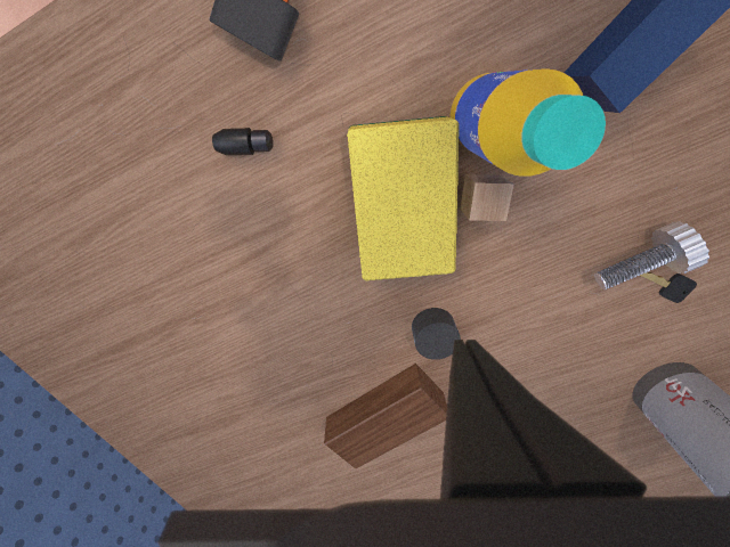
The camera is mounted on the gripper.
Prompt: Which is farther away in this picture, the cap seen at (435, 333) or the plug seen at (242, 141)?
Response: the cap

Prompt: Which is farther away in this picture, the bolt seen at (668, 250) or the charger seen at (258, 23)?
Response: the bolt

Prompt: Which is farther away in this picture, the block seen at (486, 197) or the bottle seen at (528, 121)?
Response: the block

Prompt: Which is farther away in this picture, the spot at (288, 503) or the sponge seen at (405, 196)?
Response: the spot at (288, 503)

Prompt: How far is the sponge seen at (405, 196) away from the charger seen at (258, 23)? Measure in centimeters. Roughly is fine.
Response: 13 cm

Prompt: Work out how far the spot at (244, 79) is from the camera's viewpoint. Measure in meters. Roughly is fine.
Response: 0.25 m

